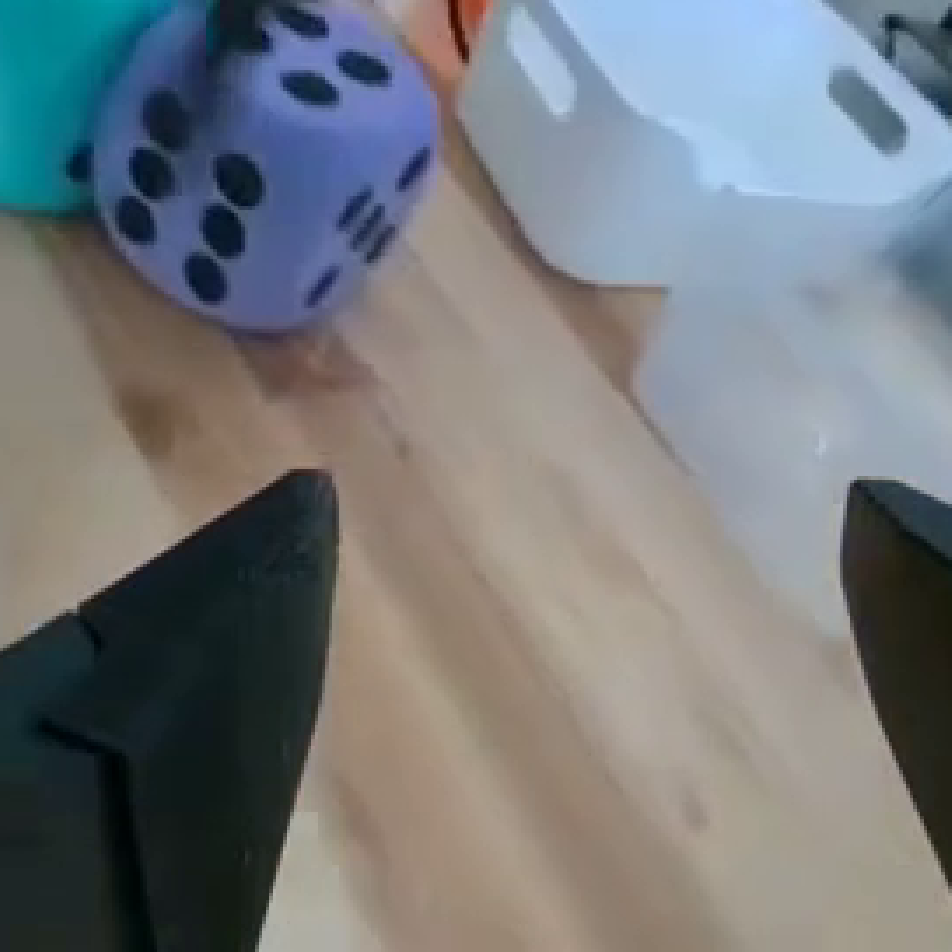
Prompt: From this photo, how wide is the purple die seen at <257, 204>?
Response: 9.5 centimeters

Prompt: Work out how far the purple die seen at <257, 204> is from the camera's viewpoint.
Response: 31.6 centimeters

